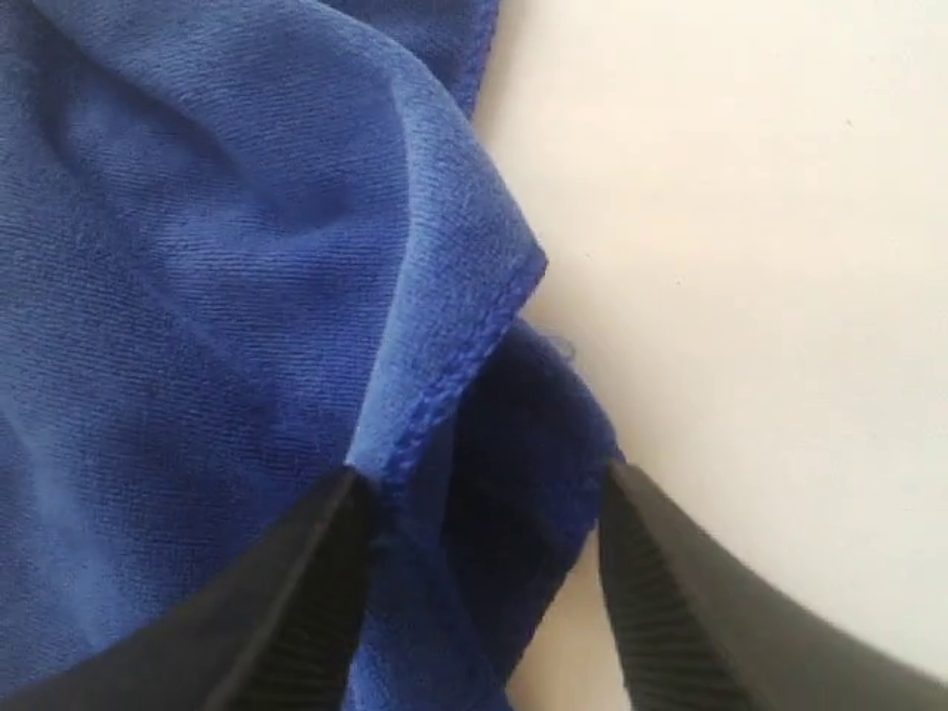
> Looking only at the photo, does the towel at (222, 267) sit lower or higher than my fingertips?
higher
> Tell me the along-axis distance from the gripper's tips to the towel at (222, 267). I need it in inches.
approximately 2.0 inches
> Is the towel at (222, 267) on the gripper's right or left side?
left
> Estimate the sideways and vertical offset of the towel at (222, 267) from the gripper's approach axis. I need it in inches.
left by 2.2 inches and up by 1.1 inches
